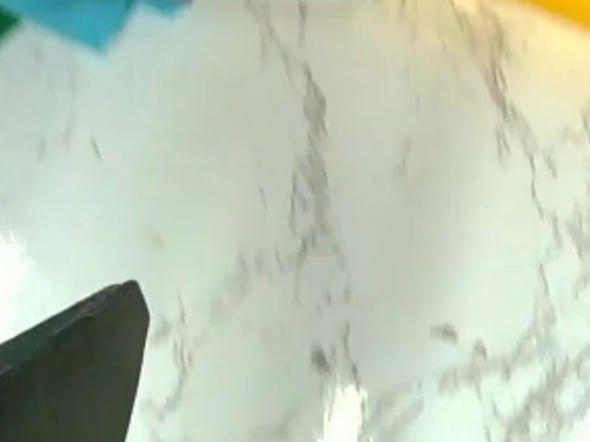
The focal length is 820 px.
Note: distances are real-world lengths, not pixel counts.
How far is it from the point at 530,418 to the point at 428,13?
0.676ft

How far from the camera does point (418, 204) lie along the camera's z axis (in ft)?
1.265

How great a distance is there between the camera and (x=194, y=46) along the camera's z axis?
1.192 ft

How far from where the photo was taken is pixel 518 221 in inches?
15.63

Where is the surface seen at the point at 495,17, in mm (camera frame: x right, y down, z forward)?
(100, -101, 395)

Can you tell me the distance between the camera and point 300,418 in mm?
372

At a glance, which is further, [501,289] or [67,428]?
[501,289]

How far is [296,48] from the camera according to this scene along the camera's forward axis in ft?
1.225

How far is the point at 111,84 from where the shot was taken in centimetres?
35.5

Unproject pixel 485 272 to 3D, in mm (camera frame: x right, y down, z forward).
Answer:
(93, 25, 393)

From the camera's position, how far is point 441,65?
1.275 ft

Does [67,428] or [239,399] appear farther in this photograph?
[239,399]

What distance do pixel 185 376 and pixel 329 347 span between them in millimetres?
65

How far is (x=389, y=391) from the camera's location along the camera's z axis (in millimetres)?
381

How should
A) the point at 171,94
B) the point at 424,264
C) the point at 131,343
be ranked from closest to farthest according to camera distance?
the point at 131,343 → the point at 171,94 → the point at 424,264

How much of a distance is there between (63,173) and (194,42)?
0.079 meters

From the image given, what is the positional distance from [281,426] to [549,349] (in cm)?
13.9

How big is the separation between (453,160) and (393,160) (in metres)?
0.031

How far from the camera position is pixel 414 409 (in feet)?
1.260

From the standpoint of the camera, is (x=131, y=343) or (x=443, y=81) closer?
(x=131, y=343)

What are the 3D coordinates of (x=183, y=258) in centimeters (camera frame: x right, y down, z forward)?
(-4.7, 1.6, 36.1)

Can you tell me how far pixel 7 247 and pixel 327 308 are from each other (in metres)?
0.138

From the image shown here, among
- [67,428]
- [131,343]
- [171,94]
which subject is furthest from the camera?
[171,94]
